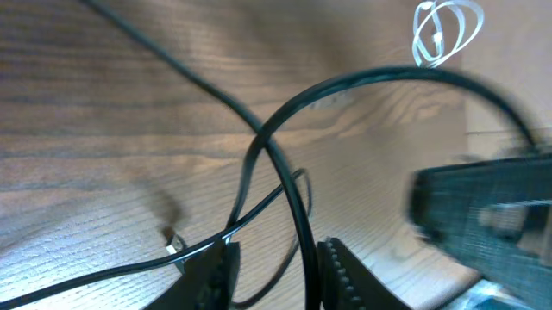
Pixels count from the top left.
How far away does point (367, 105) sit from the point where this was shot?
Around 378 millimeters

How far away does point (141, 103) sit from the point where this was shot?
Around 191 millimeters

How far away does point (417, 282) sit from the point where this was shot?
Around 478 millimeters

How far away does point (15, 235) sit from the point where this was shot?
Around 149 millimeters

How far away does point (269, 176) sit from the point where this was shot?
Around 264 millimeters

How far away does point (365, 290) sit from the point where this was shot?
Around 61 millimeters

